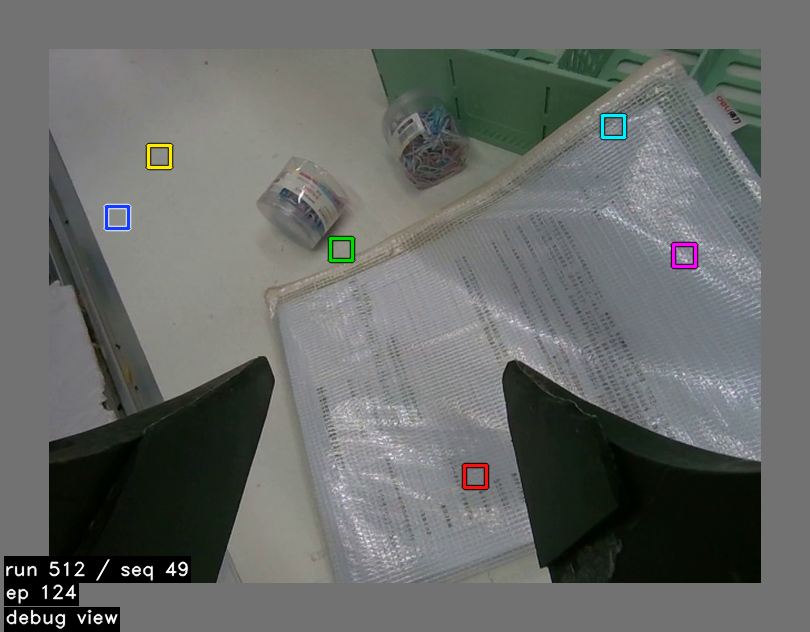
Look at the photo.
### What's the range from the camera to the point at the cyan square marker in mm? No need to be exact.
263

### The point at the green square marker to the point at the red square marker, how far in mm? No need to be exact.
216

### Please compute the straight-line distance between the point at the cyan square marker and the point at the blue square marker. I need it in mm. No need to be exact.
476

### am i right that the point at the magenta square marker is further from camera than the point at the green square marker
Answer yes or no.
No

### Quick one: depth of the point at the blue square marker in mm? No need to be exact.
459

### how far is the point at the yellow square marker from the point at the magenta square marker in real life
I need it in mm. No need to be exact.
513

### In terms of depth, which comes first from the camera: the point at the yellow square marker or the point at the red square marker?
point at the red square marker

